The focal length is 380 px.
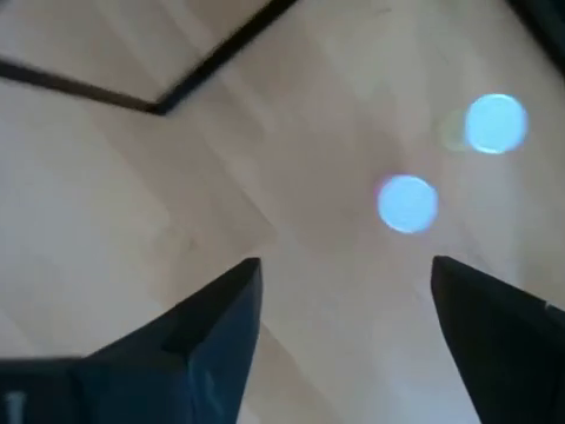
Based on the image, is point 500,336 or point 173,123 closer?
point 500,336

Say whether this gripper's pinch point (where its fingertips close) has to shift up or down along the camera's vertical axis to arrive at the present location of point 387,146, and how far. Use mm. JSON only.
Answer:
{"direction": "up", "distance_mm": 60}

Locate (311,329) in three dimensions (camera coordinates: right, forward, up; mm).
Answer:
(20, 261, -81)

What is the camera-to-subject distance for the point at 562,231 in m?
0.23

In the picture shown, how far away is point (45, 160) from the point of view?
0.27m

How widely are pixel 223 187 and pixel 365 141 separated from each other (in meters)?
0.10

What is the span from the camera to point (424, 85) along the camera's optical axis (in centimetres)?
22.9

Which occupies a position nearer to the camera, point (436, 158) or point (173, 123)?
point (436, 158)

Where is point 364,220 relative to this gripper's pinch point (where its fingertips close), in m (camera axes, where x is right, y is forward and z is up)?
(0.034, 0.138, 0.012)

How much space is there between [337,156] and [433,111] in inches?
2.63

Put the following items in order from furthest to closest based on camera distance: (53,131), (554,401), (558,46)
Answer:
(53,131)
(558,46)
(554,401)

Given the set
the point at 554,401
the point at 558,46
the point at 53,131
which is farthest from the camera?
the point at 53,131

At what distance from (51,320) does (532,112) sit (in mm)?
355

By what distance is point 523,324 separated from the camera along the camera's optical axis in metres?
0.07

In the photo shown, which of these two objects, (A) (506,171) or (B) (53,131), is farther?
(B) (53,131)

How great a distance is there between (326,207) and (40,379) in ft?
0.72

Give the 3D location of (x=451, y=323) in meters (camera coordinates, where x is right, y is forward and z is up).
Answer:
(0.043, 0.092, -0.028)

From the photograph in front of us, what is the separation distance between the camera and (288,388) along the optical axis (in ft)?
0.88

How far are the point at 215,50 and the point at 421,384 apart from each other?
26.3 cm

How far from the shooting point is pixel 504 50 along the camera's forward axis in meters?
0.22

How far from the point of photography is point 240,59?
243mm

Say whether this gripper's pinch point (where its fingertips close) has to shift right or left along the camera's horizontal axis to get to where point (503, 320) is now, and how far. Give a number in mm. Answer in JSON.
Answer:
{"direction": "right", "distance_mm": 23}

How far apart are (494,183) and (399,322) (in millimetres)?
111

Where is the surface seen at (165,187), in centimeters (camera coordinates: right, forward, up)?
(-7.7, 26.1, 1.6)

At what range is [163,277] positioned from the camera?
0.27m

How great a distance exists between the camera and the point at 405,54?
8.99 inches

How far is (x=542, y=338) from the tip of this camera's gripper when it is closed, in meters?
0.05
